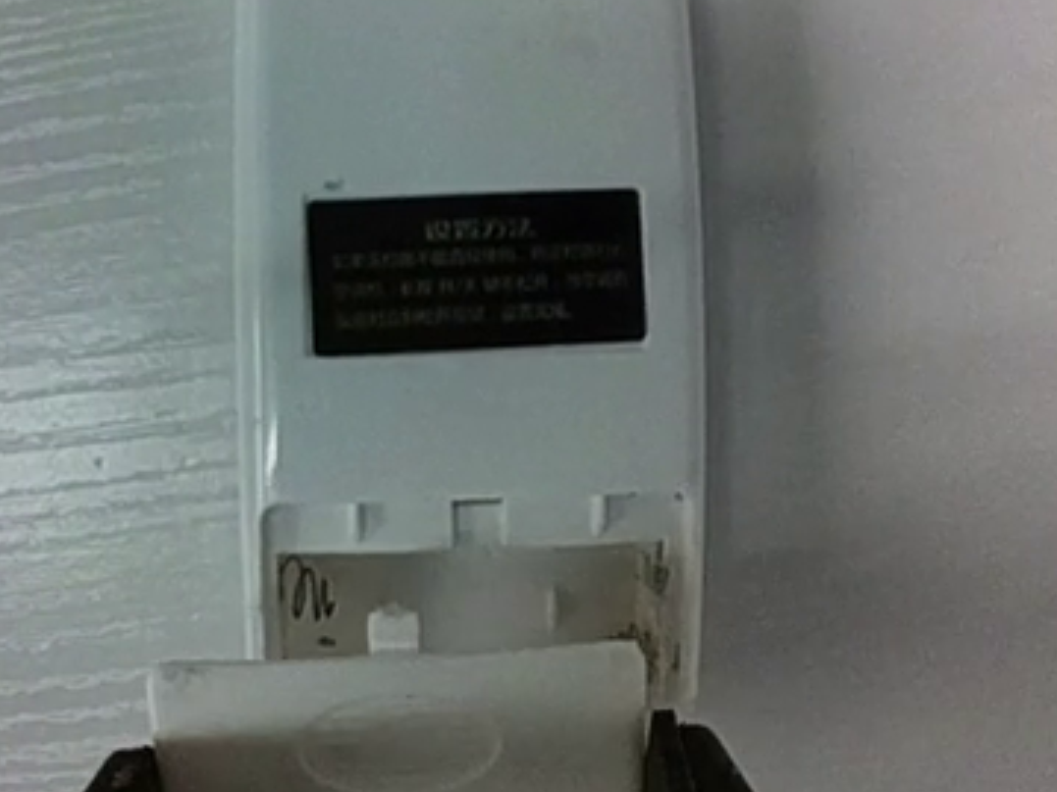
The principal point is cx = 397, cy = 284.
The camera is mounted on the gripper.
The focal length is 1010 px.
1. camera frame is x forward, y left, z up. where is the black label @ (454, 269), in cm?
(11.0, -0.6, 0.2)
